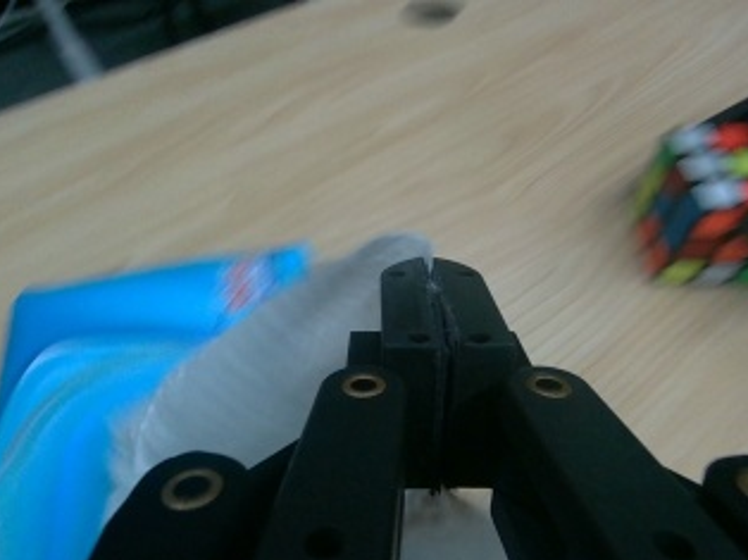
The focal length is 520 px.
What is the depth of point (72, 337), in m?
0.177
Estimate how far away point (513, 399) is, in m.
0.071
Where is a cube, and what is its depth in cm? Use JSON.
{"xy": [720, 175], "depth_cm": 23.0}
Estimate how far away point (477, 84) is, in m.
0.376
